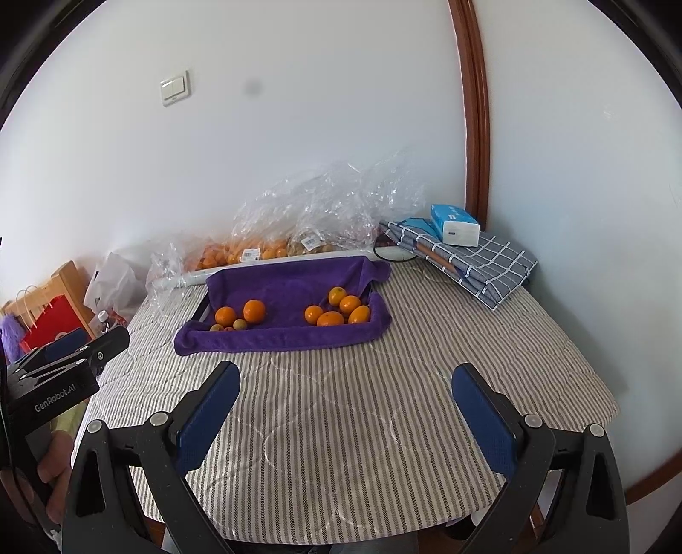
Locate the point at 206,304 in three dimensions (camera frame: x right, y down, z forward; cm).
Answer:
(-28.0, 2.8, 48.0)

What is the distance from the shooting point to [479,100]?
510 mm

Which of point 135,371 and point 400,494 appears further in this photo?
point 135,371

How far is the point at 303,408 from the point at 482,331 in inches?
11.75

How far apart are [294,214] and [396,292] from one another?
33.6 centimetres

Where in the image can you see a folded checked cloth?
(481, 264)

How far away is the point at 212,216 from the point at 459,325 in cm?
67.1

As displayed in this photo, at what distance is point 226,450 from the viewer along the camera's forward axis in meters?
0.26

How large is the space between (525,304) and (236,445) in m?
0.53

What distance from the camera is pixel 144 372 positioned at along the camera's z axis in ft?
1.19

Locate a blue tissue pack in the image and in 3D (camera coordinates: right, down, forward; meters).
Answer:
(455, 224), at (0.240, -0.143, 0.526)

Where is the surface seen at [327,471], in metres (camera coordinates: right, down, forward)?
(-0.019, 0.200, 0.238)

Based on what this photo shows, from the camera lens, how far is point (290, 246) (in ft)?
2.05

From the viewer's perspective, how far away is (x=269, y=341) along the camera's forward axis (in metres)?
0.39

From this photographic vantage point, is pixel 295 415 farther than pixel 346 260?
No

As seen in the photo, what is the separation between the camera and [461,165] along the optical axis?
661 mm

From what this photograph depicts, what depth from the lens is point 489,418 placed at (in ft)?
0.25

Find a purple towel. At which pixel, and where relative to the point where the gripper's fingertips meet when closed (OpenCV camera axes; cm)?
(290, 281), offset (-11.5, -5.4, 41.2)

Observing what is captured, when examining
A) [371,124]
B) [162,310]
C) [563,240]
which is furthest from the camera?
[371,124]

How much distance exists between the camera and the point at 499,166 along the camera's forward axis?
56.7 centimetres
